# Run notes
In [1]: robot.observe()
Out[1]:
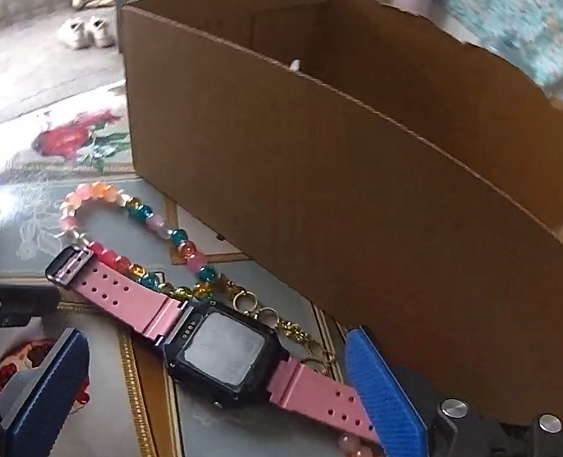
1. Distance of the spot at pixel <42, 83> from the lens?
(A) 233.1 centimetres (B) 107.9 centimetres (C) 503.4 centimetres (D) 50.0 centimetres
B
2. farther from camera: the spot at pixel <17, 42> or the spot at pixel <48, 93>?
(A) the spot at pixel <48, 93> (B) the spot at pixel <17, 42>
B
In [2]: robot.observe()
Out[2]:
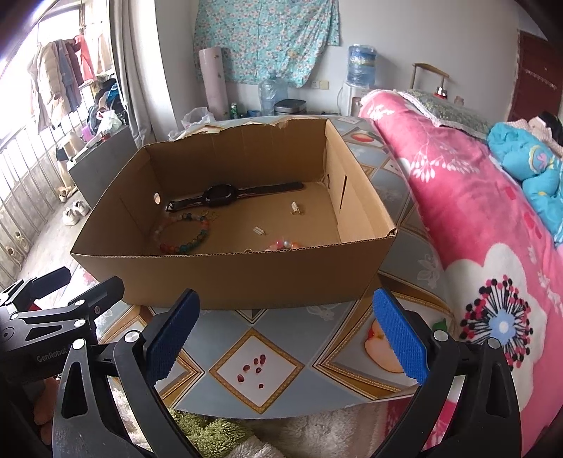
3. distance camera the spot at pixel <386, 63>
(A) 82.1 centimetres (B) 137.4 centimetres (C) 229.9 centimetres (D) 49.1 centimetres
B
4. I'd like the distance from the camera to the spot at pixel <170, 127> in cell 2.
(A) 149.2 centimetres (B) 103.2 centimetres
A
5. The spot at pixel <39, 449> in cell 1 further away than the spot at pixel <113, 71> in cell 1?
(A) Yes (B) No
B
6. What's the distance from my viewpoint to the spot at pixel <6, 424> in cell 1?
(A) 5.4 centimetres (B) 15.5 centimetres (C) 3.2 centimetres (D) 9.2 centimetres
A
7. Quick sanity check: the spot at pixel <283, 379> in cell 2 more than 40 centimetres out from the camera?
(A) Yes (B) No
B
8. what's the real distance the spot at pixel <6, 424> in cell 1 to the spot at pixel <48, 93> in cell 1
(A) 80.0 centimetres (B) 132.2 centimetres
B
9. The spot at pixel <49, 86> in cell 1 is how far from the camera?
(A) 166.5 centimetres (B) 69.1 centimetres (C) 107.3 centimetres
C
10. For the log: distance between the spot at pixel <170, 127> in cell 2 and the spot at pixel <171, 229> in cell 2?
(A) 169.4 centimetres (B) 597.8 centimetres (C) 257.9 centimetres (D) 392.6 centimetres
A
